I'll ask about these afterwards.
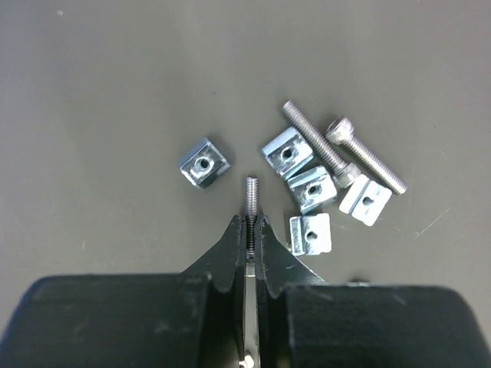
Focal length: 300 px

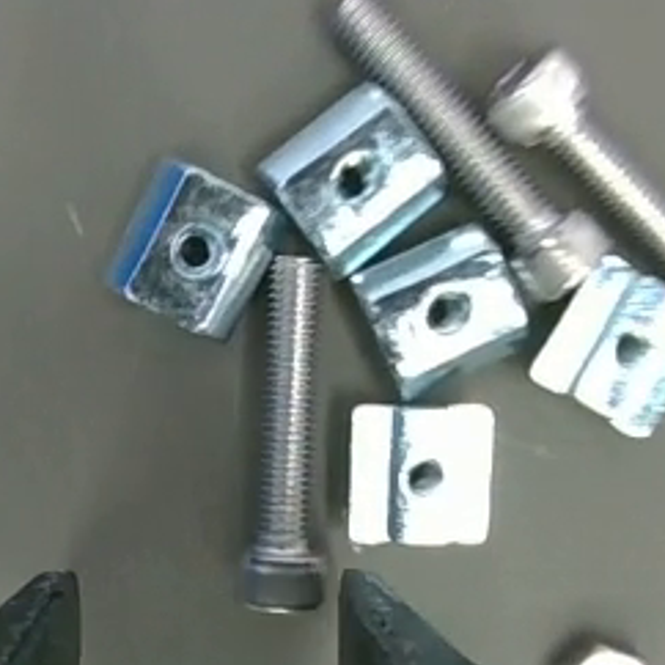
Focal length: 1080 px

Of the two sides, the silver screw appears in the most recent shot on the right.
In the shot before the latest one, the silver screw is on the right.
